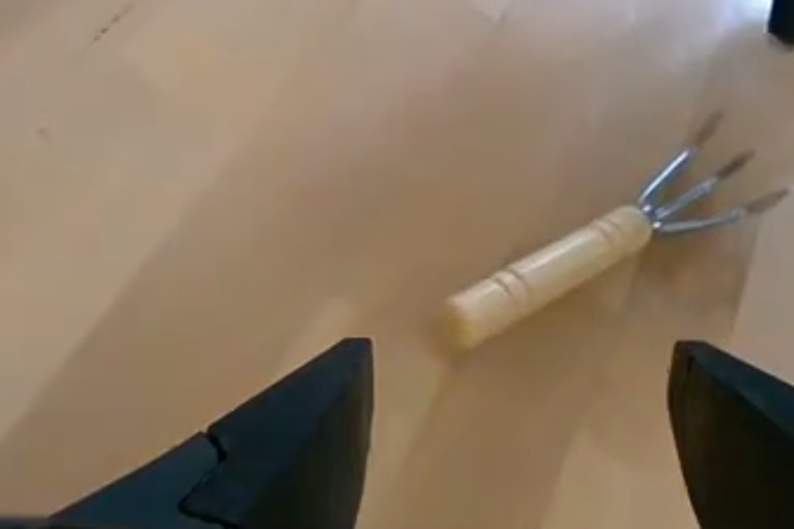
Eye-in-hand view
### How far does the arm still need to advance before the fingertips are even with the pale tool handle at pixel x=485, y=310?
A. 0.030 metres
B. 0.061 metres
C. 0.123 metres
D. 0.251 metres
C.

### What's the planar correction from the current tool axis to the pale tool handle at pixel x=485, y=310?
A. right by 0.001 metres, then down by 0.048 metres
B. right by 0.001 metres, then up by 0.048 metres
A.

